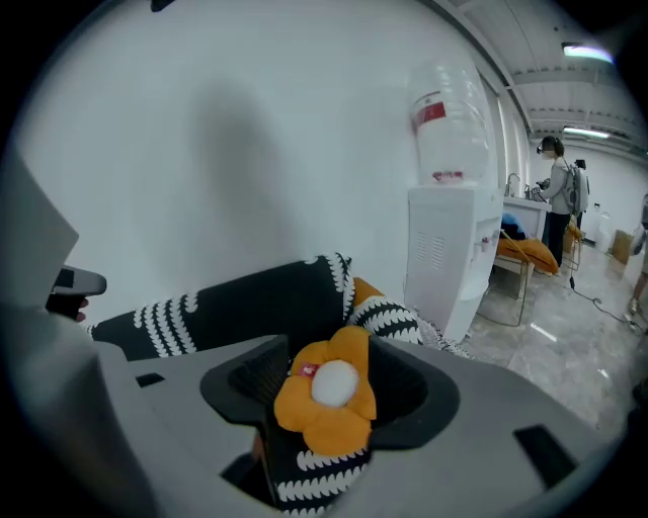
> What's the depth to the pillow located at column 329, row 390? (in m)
0.273
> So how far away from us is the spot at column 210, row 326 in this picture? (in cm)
37.7
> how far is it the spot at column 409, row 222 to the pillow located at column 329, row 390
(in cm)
66.8
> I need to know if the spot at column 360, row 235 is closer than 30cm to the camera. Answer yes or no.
No.
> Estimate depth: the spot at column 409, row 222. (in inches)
24.3
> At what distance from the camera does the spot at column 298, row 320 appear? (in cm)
45.2
